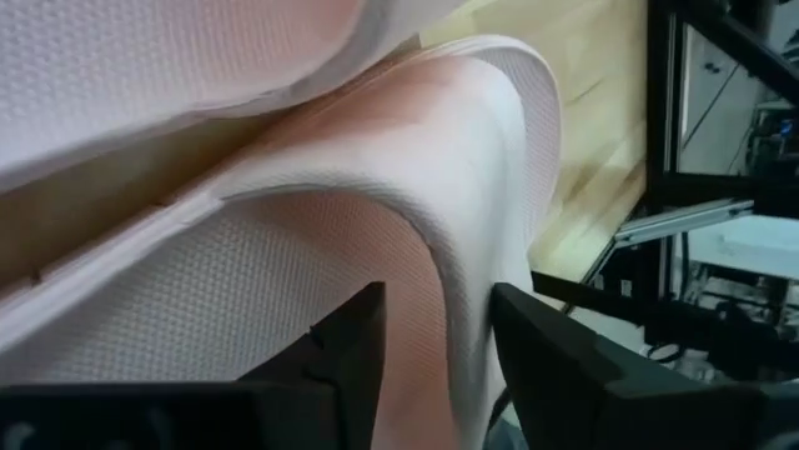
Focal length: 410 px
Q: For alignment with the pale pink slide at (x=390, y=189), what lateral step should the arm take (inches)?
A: left by 0.5
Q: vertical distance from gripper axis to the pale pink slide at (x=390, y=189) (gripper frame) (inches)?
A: up by 1.3
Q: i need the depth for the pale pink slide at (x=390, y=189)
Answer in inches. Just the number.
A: 3.4
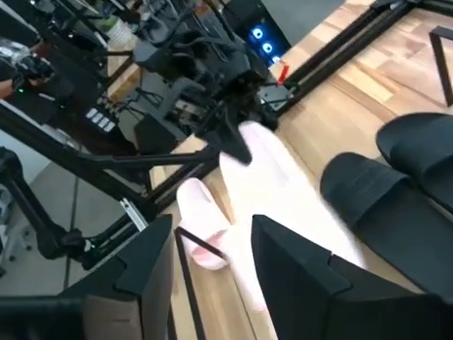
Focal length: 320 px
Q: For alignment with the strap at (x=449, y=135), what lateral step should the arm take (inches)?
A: right by 11.2
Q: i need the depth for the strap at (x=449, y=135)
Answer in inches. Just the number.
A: 14.0
